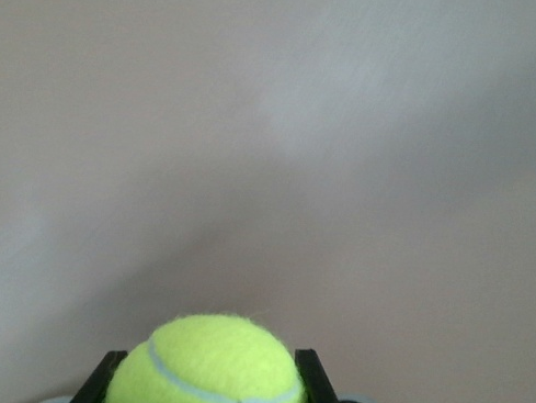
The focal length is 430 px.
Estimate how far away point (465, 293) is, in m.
0.341
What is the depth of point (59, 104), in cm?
33.5
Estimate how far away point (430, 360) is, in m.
0.352
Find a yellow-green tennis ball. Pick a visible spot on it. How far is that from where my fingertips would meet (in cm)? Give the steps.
Where the fingertips would meet: pixel (211, 366), depth ≈ 16.4 cm
Yellow-green tennis ball: pixel (206, 396), depth ≈ 11.4 cm
Ahead = object depth - fingertip depth = 11.4 - 16.4 = -5.0 cm
Right of the fingertips ≈ 0.2 cm
Down from the fingertips ≈ -1.0 cm
Total distance = √(ahead² + right² + down²) = √((-5.0)² + 0.2² + (-1.0)²) = 5.1 cm
